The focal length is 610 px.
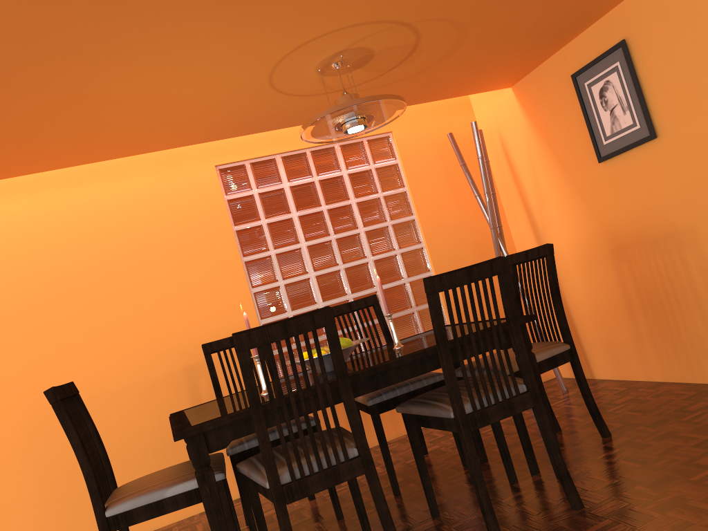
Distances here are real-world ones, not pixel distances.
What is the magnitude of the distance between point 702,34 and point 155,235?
2.62 meters

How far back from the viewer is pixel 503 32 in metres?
2.62

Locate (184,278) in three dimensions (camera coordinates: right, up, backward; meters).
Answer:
(-0.88, -0.07, -3.20)

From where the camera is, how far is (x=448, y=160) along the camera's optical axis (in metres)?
3.78

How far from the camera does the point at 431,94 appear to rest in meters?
3.19

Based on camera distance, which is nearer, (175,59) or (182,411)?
(175,59)

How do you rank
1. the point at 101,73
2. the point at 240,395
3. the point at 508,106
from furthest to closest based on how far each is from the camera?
the point at 508,106 → the point at 240,395 → the point at 101,73

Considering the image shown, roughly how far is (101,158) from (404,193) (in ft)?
5.61

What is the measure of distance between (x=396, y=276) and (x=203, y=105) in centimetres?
158

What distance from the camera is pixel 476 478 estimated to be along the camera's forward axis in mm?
1793

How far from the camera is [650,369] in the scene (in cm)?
304

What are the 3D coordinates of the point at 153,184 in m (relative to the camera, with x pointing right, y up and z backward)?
(-1.05, 0.42, -3.22)

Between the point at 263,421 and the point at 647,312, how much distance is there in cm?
214

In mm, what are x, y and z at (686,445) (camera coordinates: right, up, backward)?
(1141, -618, -2105)

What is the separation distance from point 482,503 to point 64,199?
2.46 meters

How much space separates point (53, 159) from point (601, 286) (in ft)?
8.83

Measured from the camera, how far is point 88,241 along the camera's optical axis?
10.1 ft

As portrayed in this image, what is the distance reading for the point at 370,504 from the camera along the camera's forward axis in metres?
2.44

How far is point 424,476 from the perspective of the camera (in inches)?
83.5

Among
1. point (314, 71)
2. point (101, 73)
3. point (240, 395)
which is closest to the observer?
point (101, 73)

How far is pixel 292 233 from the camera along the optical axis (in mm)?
3425

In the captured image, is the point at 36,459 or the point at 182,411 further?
the point at 36,459

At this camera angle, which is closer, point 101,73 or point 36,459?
point 101,73
